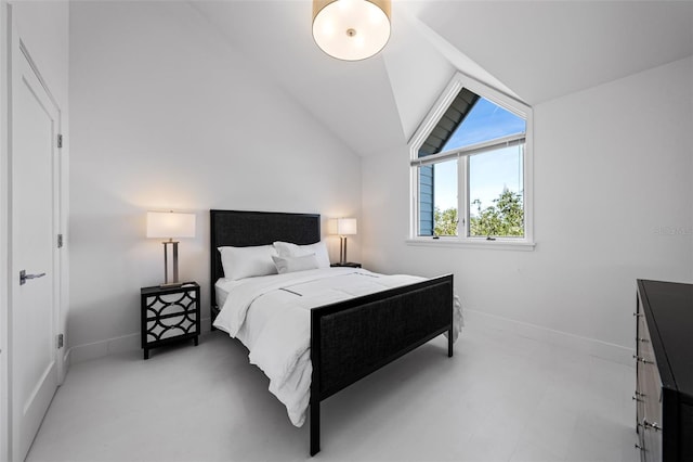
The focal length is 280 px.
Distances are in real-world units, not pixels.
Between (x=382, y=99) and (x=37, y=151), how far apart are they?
316 cm

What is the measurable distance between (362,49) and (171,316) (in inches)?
111

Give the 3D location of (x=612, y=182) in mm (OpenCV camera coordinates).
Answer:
(2301, -417, 2436)

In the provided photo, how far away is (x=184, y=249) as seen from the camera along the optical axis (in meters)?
3.02

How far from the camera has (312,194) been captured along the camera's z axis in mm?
4141

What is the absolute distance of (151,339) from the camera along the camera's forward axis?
2.49 meters

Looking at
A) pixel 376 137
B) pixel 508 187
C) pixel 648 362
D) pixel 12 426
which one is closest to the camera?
pixel 648 362

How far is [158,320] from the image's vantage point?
2.53 m

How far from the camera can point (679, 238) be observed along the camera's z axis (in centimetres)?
216

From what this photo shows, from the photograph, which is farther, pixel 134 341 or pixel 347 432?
pixel 134 341

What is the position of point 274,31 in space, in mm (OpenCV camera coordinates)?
(-789, -2177, 3082)

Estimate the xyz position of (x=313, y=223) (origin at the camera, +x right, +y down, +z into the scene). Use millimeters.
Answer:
(-479, -102, 4082)

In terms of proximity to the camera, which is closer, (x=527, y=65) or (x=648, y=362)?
(x=648, y=362)

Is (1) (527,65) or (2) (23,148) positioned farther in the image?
(1) (527,65)

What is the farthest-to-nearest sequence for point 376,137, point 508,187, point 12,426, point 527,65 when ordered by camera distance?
1. point 376,137
2. point 508,187
3. point 527,65
4. point 12,426

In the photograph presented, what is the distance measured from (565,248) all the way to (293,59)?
356 cm

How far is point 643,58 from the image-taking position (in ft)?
7.18

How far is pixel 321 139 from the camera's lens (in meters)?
4.25

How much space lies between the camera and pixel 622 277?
240 centimetres

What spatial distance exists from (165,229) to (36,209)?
0.94 metres

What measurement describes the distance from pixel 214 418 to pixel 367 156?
3.93 metres

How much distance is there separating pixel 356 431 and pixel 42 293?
208 centimetres

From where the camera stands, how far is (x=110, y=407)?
1.82 meters
